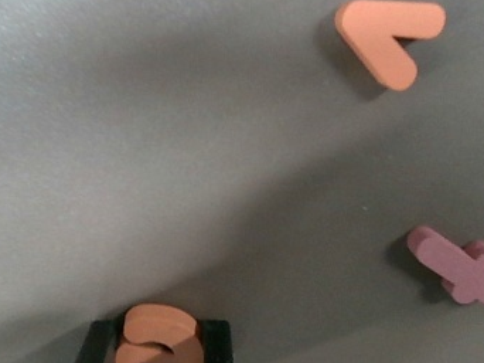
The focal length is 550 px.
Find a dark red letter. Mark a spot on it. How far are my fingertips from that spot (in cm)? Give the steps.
Where the fingertips would meet: pixel (158, 352), depth ≈ 16.4 cm
Dark red letter: pixel (464, 271), depth ≈ 15.0 cm
Ahead = object depth − fingertip depth = 15.0 − 16.4 = -1.4 cm
Right of the fingertips ≈ 8.5 cm
Down from the fingertips ≈ -2.8 cm
Total distance = √(ahead² + right² + down²) = √((-1.4)² + 8.5² + (-2.8)²) = 9.1 cm
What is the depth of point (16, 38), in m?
0.141
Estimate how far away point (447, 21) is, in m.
0.143
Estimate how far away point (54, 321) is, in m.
0.157
